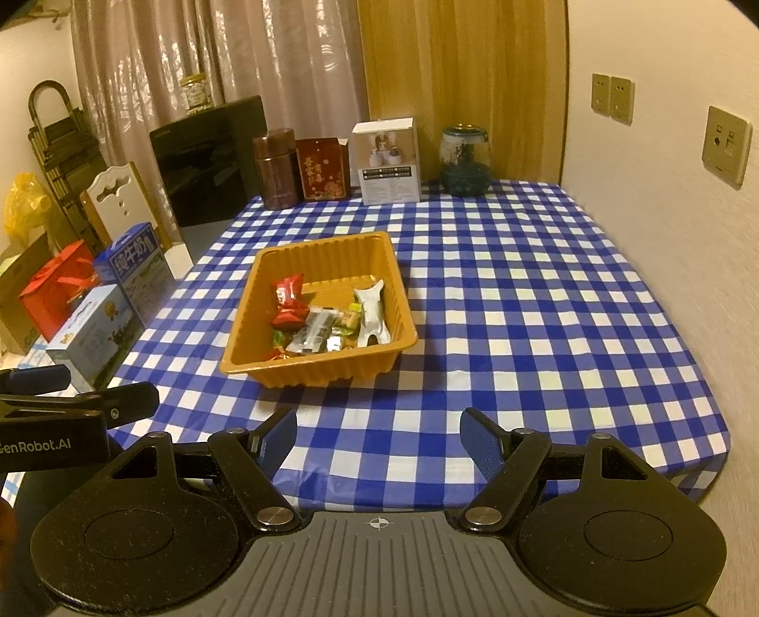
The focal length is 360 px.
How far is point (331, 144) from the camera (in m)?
0.740
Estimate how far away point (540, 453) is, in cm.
7.8
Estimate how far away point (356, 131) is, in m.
0.694
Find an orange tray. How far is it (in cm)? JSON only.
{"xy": [336, 266], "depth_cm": 56.9}
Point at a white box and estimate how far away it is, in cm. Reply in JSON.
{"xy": [383, 146], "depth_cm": 70.2}
